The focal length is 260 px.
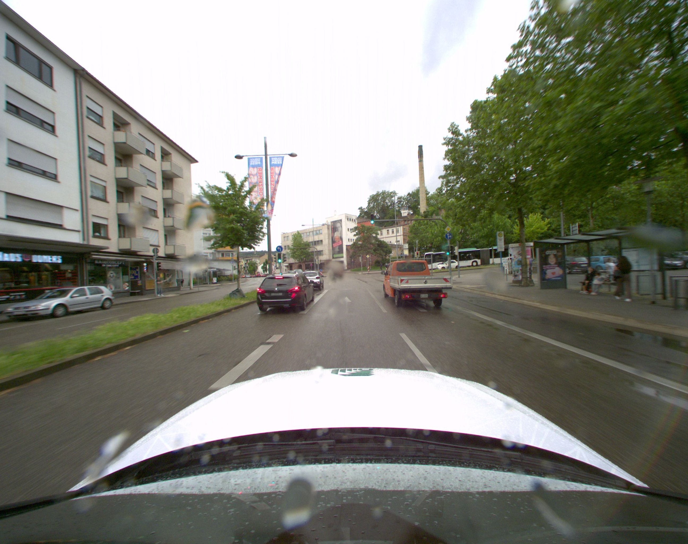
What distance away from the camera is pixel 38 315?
11598 mm

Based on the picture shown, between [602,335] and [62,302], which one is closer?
[602,335]

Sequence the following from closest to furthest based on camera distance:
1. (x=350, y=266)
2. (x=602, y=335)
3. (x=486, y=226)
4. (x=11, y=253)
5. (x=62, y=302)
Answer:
(x=602, y=335)
(x=62, y=302)
(x=11, y=253)
(x=486, y=226)
(x=350, y=266)

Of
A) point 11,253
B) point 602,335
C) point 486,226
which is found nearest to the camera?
point 602,335

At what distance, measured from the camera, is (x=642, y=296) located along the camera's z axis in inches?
417

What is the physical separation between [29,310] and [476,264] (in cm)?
4764

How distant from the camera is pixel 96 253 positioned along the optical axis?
19.3 m

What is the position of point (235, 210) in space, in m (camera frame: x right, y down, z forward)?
(-5.74, -2.99, 13.00)

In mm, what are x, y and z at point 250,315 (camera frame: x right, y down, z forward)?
(-3498, 1569, 9164)

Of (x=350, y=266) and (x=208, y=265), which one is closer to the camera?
(x=208, y=265)

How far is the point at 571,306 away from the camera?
8699mm

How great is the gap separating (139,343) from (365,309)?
6.75m

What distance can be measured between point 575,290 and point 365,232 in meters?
50.6

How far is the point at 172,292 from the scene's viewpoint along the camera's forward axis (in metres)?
26.7

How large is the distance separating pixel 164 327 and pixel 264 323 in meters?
2.57

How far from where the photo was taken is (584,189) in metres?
10.2

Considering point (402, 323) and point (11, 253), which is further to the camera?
point (11, 253)

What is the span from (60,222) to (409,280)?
22.3 m

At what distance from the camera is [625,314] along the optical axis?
7.15 meters

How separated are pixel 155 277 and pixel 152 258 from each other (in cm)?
173

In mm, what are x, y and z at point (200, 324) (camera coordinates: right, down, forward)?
(-4519, 1627, 7860)

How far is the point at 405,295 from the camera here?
30.5 feet

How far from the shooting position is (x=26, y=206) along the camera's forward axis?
14.7m
